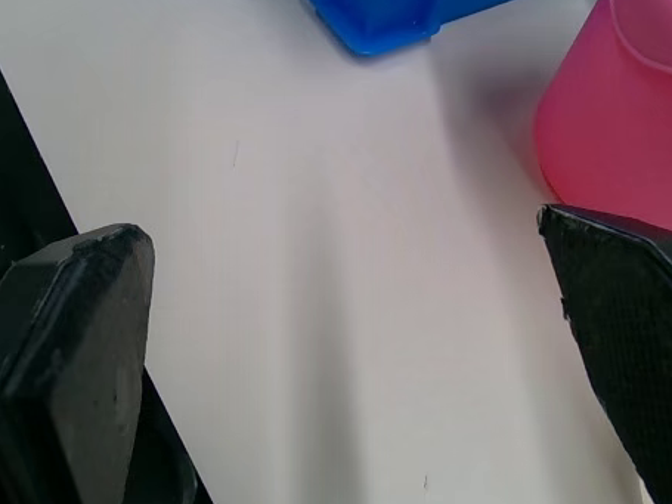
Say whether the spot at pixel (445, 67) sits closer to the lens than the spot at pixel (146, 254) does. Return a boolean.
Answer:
False
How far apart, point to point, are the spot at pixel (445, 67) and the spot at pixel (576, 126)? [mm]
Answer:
Approximately 70 mm.
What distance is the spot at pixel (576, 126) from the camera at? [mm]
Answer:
Approximately 219 mm.
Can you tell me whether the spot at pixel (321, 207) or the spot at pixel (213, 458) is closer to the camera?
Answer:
The spot at pixel (213, 458).
